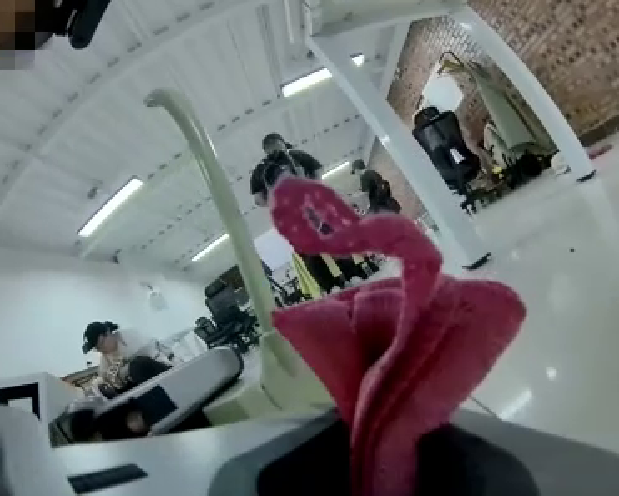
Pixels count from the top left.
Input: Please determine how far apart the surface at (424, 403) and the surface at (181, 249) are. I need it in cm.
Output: Around 676.5 cm
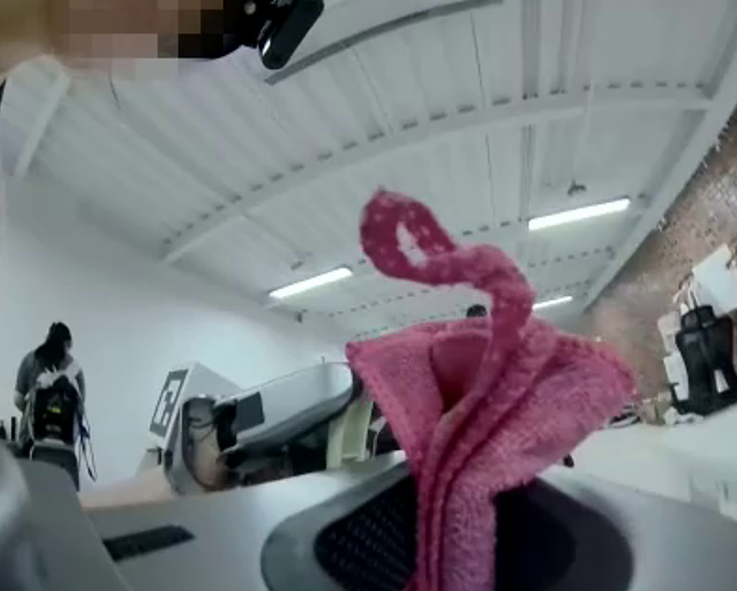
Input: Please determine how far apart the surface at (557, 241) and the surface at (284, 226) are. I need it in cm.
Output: Around 369.4 cm
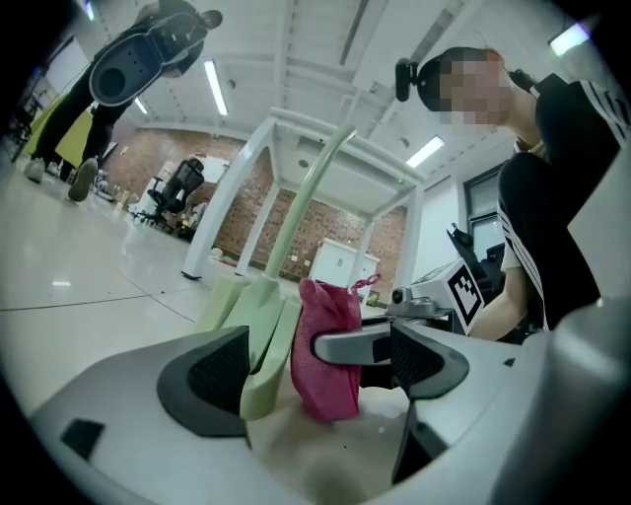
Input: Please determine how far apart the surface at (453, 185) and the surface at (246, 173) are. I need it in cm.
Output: Around 329.4 cm
